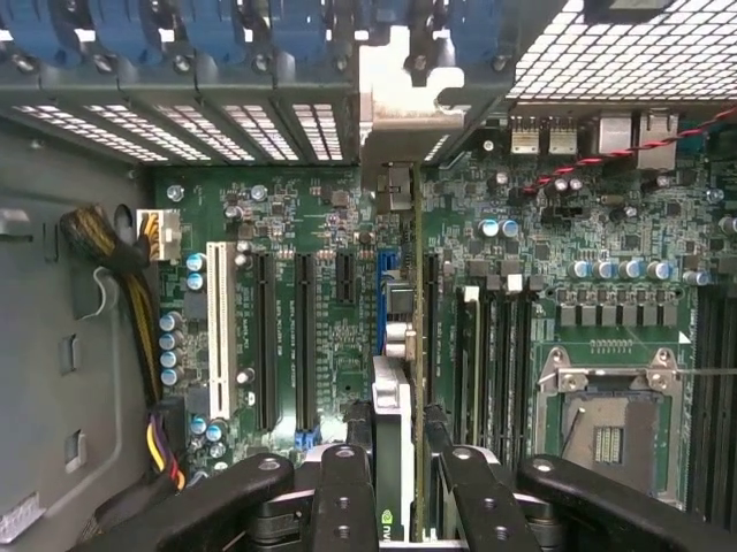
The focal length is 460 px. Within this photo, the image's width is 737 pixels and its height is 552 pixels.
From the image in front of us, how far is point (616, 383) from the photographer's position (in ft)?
0.762

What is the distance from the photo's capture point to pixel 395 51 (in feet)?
0.387

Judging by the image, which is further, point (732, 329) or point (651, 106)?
point (732, 329)

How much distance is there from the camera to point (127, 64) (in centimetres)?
11.5

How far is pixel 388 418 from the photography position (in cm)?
13.3

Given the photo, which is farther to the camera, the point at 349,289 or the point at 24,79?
the point at 349,289

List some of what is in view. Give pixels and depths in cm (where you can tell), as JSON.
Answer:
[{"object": "gpu", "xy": [394, 392]}, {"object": "motherboard", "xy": [576, 230], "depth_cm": 22.9}, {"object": "CPU socket", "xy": [610, 403], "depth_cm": 23.2}]

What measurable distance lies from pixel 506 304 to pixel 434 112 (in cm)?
13.0

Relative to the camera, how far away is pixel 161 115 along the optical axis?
14.0 cm

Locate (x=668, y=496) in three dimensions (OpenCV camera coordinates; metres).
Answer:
(0.159, 0.114, 0.237)

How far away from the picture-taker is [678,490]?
237 mm

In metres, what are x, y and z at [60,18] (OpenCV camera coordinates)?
(-0.072, -0.062, 0.105)

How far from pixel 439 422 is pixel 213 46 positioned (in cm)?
11.8

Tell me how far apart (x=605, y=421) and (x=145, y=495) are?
218 millimetres

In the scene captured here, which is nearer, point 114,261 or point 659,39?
point 659,39

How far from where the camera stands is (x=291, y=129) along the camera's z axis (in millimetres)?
157

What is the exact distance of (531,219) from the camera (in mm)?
228

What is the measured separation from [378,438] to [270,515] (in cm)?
4.6
